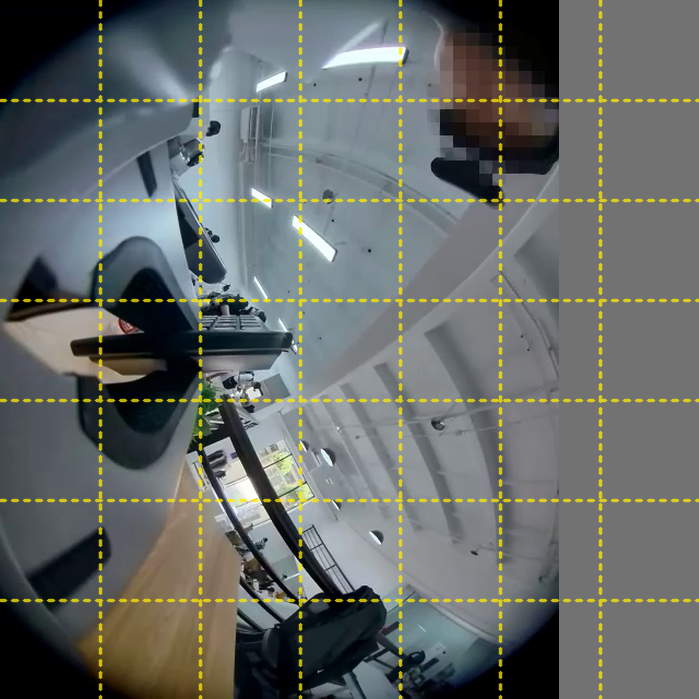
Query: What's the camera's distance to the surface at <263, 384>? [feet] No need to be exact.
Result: Roughly 19ft
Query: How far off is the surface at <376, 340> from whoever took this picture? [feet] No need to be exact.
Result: Roughly 4ft
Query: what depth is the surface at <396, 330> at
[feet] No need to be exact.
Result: Roughly 3ft
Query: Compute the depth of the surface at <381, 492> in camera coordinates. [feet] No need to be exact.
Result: Roughly 14ft
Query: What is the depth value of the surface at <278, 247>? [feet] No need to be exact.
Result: Roughly 16ft
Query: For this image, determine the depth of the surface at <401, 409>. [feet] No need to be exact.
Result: Roughly 10ft
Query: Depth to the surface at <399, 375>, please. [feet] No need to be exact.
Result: Roughly 10ft
